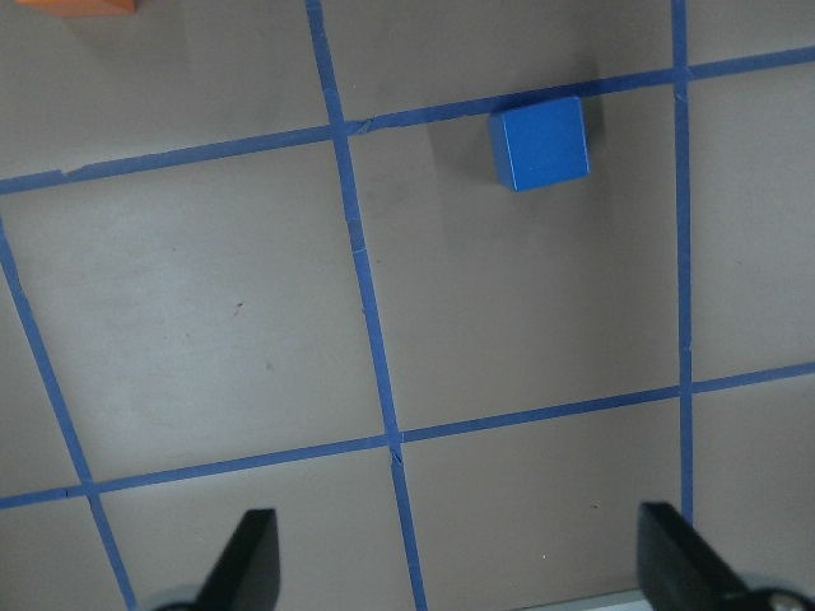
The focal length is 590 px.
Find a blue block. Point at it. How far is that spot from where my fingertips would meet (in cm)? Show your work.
Where the fingertips would meet: pixel (453, 518), depth: about 16.0 cm
Blue block: pixel (539, 140), depth: about 36.7 cm
Forward = object depth - fingertip depth = 36.7 - 16.0 = 20.7 cm
Right of the fingertips: about 6.8 cm
Down from the fingertips: about -16.0 cm
Straight-line distance = sqrt(forward^2 + right^2 + down^2) = sqrt(20.7^2 + 6.8^2 + (-16.0)^2) = 27.0 cm
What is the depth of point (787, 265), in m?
0.45
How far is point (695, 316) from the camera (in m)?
0.46
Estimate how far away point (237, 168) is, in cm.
40.8
